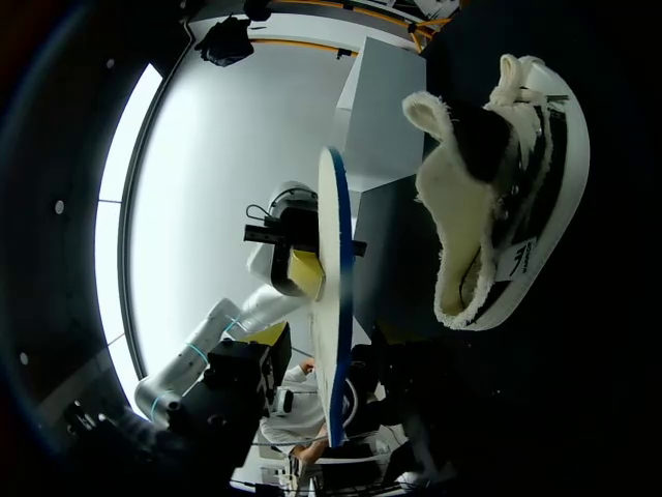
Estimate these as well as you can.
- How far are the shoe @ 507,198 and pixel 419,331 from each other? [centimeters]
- 25cm
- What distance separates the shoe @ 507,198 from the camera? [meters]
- 0.09m
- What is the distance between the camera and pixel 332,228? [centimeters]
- 10cm
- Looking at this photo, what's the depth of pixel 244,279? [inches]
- 55in
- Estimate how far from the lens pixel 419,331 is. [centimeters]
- 28cm
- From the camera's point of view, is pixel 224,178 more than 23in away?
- yes
